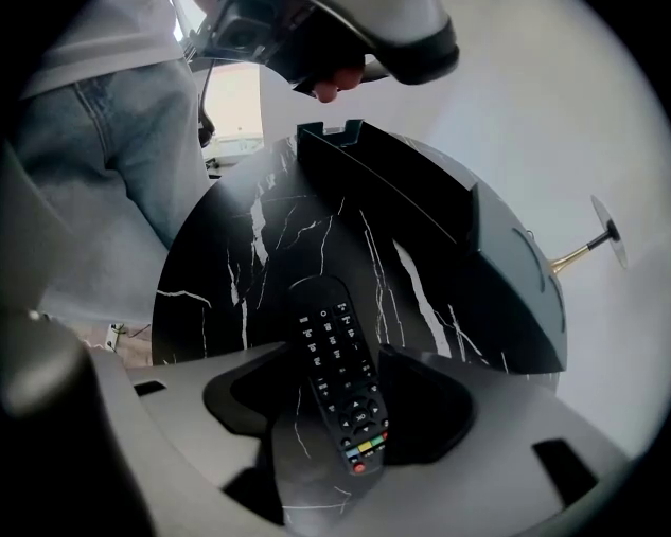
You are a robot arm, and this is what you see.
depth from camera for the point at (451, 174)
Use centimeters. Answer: That's 29.3 cm.
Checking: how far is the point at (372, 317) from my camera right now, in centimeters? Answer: The camera is 12.9 cm from the point at (372, 317).
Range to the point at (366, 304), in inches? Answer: Estimated at 5.2 in.
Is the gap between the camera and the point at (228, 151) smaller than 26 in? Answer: no
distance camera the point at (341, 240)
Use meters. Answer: That's 0.155 m.
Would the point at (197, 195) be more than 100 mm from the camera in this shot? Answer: yes
